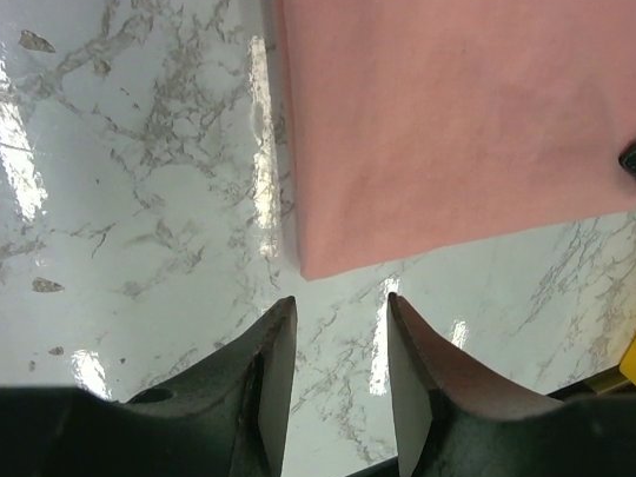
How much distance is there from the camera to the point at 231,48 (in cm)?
17.0

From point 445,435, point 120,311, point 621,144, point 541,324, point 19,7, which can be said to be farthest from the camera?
point 541,324

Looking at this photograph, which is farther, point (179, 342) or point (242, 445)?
point (179, 342)

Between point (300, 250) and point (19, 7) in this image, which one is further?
point (300, 250)

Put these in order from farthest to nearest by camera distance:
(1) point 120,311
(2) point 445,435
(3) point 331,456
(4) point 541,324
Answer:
(4) point 541,324 > (3) point 331,456 > (1) point 120,311 > (2) point 445,435

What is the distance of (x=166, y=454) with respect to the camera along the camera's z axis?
0.048 metres

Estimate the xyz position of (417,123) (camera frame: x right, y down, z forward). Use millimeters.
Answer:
(43, -49, 196)

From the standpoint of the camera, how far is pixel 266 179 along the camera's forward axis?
0.200 metres

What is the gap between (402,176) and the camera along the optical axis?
8.10 inches

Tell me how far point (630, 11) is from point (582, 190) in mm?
88

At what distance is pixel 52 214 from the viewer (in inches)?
6.86

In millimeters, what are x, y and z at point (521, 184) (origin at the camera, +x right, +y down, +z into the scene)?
(103, -28, 229)

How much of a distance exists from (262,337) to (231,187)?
0.104 meters

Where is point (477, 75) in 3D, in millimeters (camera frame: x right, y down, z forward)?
(69, -70, 196)

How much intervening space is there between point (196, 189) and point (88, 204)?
39 mm

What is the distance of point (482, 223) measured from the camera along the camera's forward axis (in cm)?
23.4

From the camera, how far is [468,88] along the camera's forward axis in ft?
0.646

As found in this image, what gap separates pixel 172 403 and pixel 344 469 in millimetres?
313

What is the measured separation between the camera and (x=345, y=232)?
0.689 feet

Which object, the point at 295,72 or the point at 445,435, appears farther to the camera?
the point at 295,72

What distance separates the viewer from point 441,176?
212 mm

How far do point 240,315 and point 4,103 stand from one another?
129 mm

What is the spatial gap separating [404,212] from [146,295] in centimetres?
12.2
